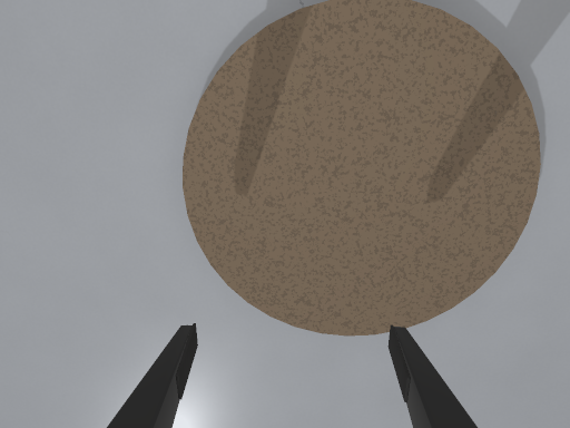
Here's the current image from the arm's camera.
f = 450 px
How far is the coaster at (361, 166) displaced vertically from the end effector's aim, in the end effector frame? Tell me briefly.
Go 0.04 metres up.
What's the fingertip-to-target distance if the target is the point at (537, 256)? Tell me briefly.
The gap is 0.08 metres.
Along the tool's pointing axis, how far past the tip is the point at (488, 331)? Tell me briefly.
Roughly 0.03 metres ahead of the tips.
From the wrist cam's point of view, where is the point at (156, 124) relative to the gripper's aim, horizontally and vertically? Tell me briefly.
Roughly 0.04 metres to the left and 0.05 metres up.
